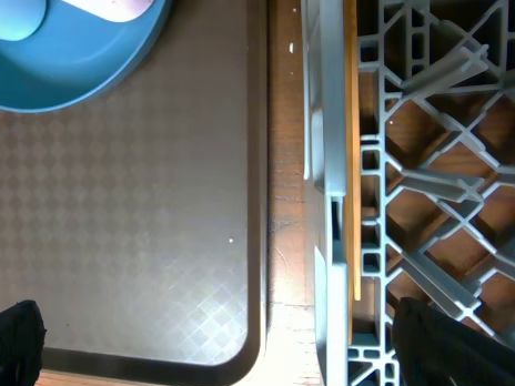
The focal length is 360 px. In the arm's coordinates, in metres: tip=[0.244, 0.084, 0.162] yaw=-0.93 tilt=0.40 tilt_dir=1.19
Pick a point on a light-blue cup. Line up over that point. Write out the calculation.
Light-blue cup: pixel (7, 20)
Going straight down, the gripper lands at: (260, 227)
Error right in the image ≈ -0.175 m
Error up in the image ≈ 0.142 m
Image right, in the arm's axes = (cos(yaw), sin(yaw)) = (cos(-0.93), sin(-0.93)) = (0.598, -0.802)
Image up, in the arm's axes = (-sin(yaw), cos(yaw)) = (0.802, 0.598)
Move = error right × image right + error up × image up = -0.175 × (0.598, -0.802) + 0.142 × (0.802, 0.598) = (0.009, 0.225) m
Goal = tip + move = (0.244, 0.084) + (0.009, 0.225) = (0.253, 0.309) m
Length of the move = √(0.009² + 0.225²) = 0.225 m
Lined up to begin with (within 0.02 m)? 0.225 ≥ 0.02, so no
